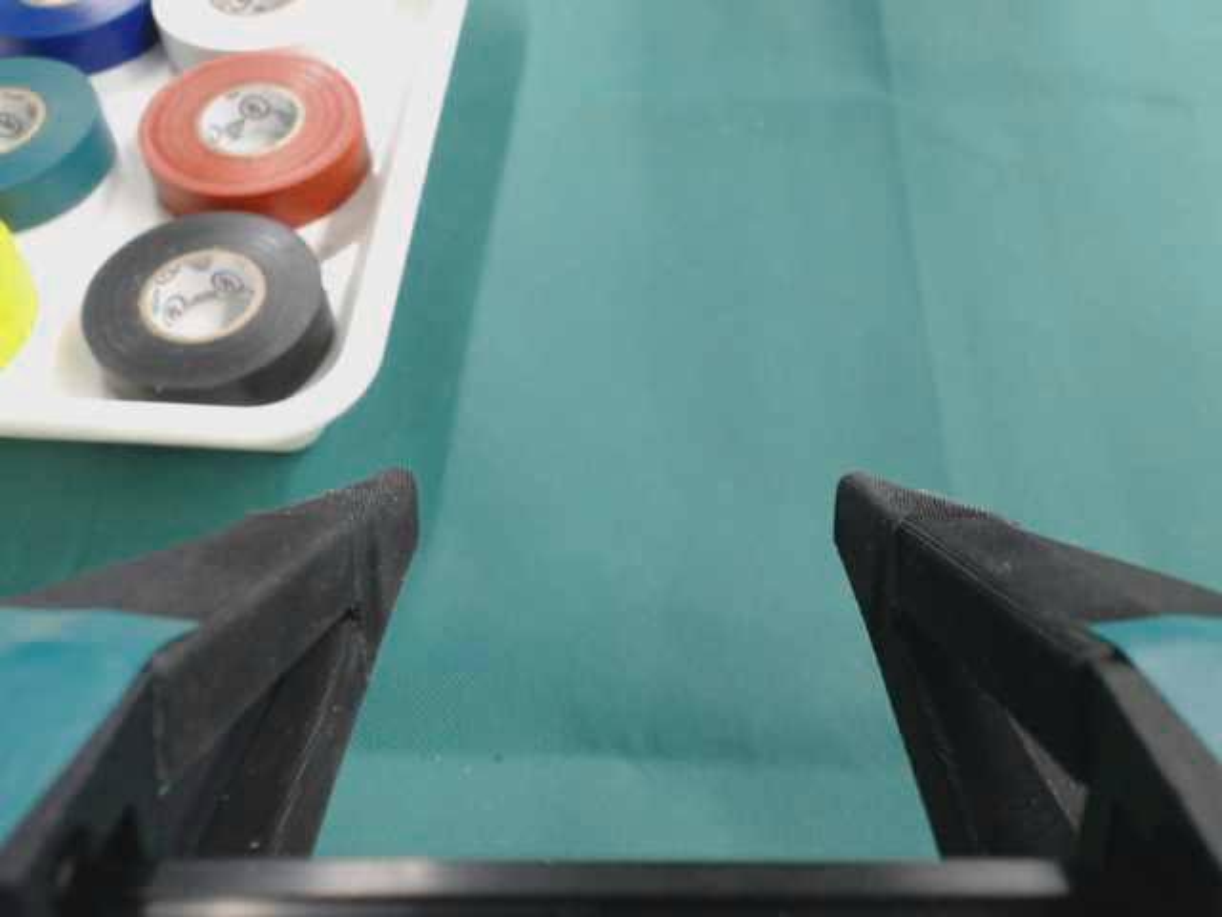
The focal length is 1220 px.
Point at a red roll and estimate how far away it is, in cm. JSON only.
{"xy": [252, 132], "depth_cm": 43.3}
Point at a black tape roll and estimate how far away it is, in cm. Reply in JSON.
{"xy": [205, 314], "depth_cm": 38.4}
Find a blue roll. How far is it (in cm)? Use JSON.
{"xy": [90, 37], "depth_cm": 44.6}
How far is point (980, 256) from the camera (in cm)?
40.0
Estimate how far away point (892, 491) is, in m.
0.15
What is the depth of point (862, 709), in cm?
30.4
